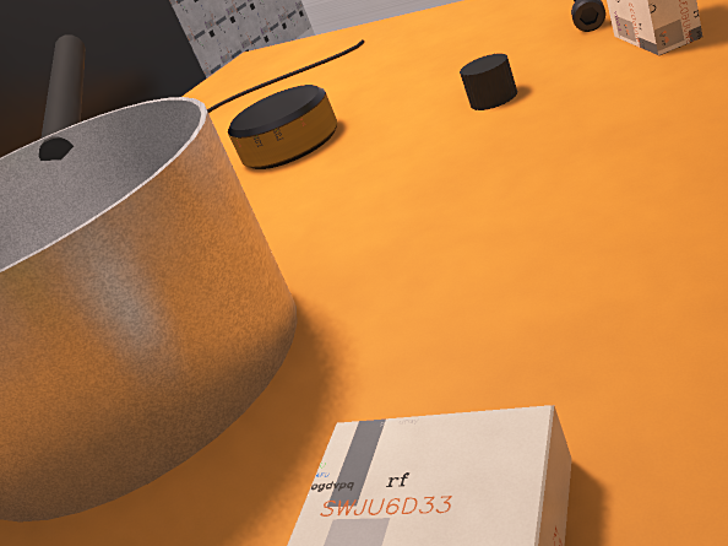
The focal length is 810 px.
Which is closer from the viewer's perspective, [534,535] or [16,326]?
[534,535]

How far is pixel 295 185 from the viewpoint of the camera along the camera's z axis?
58.7 centimetres

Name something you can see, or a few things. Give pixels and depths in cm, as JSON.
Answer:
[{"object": "bolt", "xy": [586, 6], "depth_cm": 62.1}, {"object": "cap", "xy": [488, 81], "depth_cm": 56.4}, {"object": "can", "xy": [283, 126], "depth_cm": 61.5}]

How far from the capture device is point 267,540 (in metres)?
0.299

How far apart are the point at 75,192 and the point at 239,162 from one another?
0.684 ft

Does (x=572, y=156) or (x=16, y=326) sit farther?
(x=572, y=156)

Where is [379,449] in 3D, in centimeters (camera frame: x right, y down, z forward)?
(0.5, 6.0, 27.8)

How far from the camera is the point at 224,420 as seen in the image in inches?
14.40

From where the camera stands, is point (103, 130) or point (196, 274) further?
point (103, 130)

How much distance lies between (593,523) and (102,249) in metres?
0.202

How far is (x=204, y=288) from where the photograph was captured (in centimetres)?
35.0

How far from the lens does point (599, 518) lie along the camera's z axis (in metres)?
0.255

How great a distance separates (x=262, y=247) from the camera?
15.85 inches

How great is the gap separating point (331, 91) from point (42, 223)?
13.49 inches

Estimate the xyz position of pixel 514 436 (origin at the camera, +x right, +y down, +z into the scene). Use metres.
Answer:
(0.048, 0.052, 0.261)

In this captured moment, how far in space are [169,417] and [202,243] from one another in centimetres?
7.6

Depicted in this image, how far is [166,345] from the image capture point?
339 mm

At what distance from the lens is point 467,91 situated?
1.898 feet
